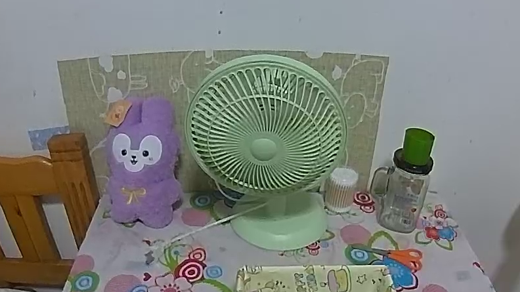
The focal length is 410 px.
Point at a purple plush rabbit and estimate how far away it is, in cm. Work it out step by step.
Position in the image: (144, 145)
Edges: (140, 98), (146, 225)
Span in the image = √((146 − 140)² + (225 − 98)²) = 127 px
Real span ≈ 22.4 cm
Distance = focal length × real span / span in the image = 410 × 22.4 / 127 = 72.3 cm
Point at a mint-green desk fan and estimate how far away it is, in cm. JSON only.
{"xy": [264, 118], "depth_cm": 48.2}
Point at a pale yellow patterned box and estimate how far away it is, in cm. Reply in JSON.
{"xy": [304, 290], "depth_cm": 51.1}
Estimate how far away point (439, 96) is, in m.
0.69
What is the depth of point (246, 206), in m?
0.73
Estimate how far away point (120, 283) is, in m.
0.61
